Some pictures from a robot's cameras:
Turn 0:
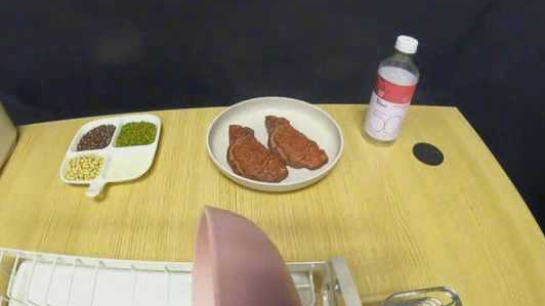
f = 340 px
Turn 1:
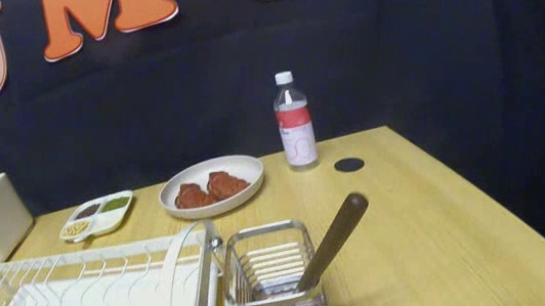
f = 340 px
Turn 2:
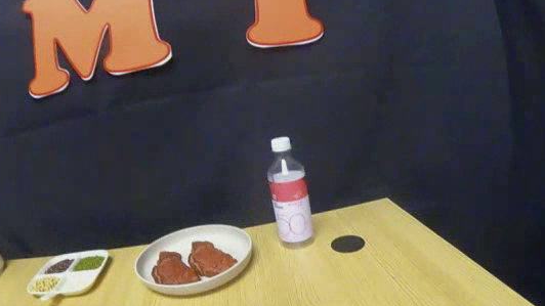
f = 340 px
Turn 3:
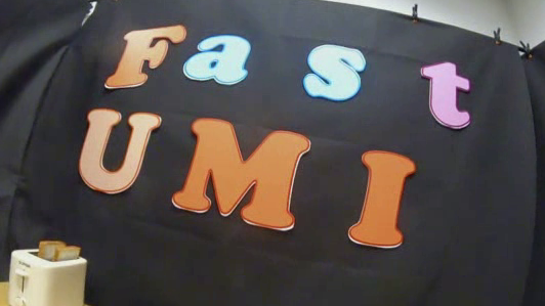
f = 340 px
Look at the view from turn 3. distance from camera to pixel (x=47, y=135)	97 cm.
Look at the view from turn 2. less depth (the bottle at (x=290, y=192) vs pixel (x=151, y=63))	The bottle at (x=290, y=192).
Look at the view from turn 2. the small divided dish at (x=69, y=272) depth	46 cm.
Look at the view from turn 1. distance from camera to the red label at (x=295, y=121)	54 cm.
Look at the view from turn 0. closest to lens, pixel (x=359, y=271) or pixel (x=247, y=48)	Pixel (x=359, y=271).
